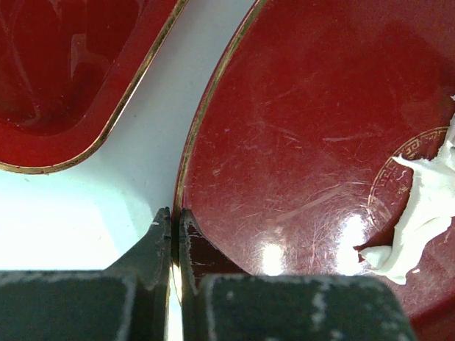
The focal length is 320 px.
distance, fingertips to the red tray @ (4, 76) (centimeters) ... 9.1
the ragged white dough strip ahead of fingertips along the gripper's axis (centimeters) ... 2.7
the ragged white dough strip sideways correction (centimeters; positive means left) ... -14.6
